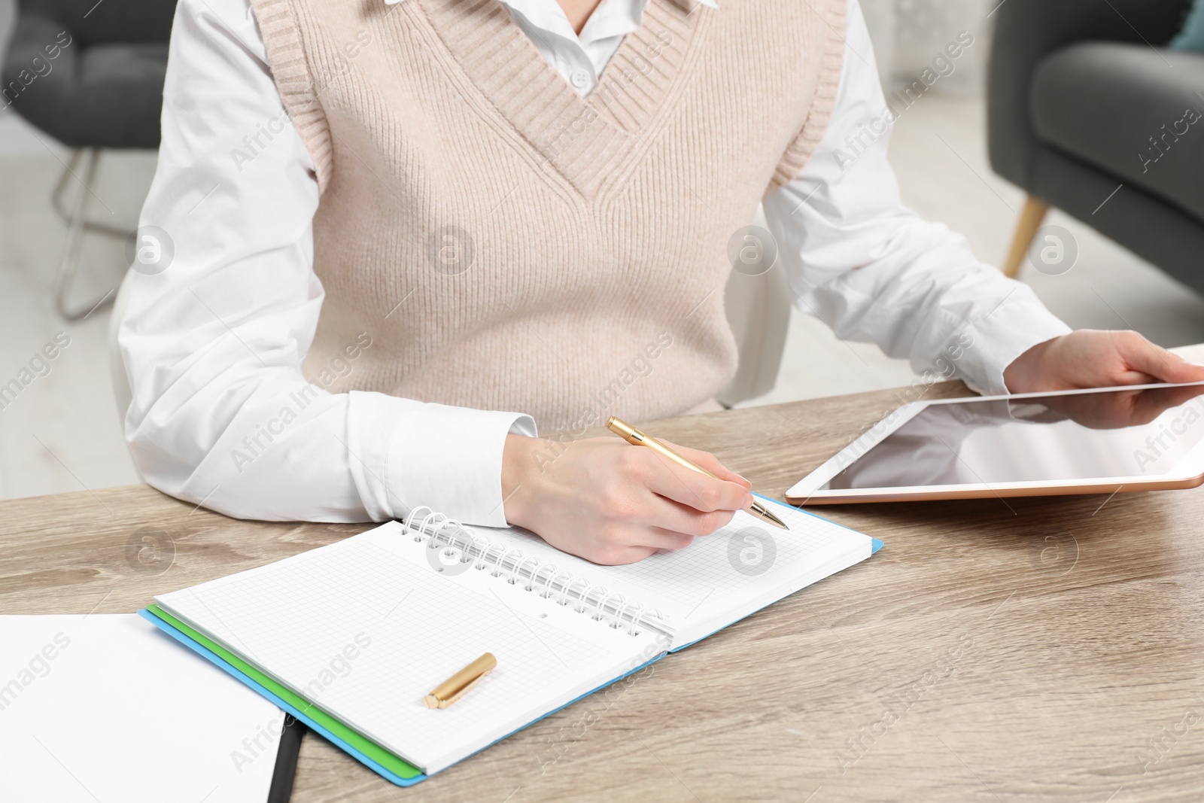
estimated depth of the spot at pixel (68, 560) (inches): 26.5
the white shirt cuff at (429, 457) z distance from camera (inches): 27.8
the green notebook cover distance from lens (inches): 22.9
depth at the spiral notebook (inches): 24.9
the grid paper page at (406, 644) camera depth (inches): 23.9
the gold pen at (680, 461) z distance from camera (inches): 26.3
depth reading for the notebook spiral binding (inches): 25.7
